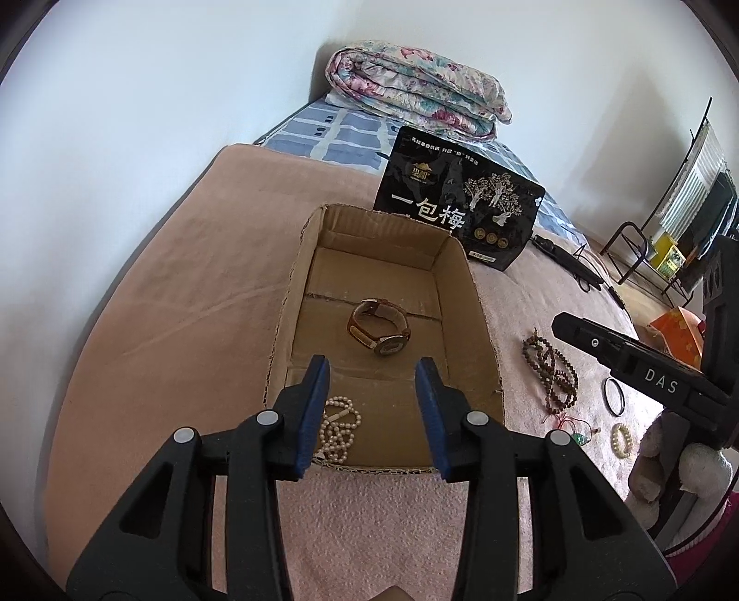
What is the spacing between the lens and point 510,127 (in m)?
1.316

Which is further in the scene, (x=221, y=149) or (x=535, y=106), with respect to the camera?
(x=535, y=106)

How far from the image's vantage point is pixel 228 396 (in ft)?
0.664

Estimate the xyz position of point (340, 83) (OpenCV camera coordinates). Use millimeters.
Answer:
(-111, -749, 825)

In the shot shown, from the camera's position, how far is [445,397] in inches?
3.58

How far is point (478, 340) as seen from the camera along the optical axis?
250 millimetres

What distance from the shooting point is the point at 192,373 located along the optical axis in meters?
0.203

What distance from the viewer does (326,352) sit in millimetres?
253

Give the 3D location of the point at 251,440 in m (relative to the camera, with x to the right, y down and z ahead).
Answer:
(-0.033, 0.041, 0.065)

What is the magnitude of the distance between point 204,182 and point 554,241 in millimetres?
732

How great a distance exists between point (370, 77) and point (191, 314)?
1004 mm

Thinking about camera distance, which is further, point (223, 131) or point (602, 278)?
point (602, 278)

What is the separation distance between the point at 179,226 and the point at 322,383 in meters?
0.326

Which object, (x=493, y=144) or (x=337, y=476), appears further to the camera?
(x=493, y=144)

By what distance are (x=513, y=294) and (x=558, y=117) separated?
1603 mm

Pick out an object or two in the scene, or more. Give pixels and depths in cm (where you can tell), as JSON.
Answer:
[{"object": "green pendant", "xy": [573, 427], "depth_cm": 26.1}, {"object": "pearl strand", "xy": [339, 432]}, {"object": "brown-strapped watch", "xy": [379, 328], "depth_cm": 28.5}, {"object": "open cardboard box", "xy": [480, 301]}]

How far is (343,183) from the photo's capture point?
0.463 meters

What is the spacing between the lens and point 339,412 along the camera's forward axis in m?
0.212
